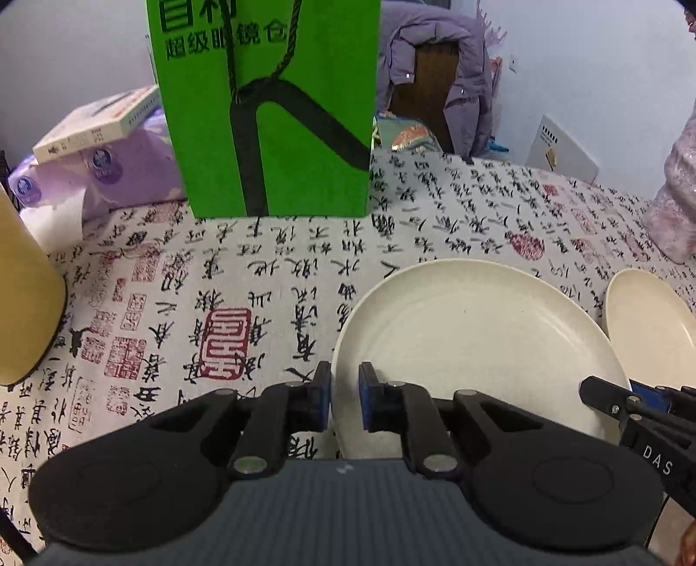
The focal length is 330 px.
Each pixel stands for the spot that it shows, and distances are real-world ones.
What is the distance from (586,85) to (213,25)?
1281mm

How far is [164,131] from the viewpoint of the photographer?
246 millimetres

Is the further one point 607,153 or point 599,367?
point 607,153

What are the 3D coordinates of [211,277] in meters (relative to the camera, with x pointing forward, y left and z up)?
(0.252, 0.111, 0.010)

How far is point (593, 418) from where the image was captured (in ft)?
0.498

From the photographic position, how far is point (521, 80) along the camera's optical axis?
117.9 centimetres

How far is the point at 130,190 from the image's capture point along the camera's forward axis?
291 mm

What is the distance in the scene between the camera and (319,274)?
25.8 centimetres

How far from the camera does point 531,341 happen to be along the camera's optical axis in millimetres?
198

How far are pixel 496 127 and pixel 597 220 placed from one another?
4.921ft

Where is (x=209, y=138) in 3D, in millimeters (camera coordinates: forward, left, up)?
(234, 115, 127)

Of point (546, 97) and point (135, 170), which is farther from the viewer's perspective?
point (546, 97)

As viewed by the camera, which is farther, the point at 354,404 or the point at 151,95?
the point at 151,95

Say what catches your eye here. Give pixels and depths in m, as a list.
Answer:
- cream plate [474,344]: 0.198 m

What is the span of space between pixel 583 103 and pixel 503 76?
695 mm

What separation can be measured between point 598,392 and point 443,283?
0.437 feet

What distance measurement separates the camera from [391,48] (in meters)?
0.700

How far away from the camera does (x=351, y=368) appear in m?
0.165
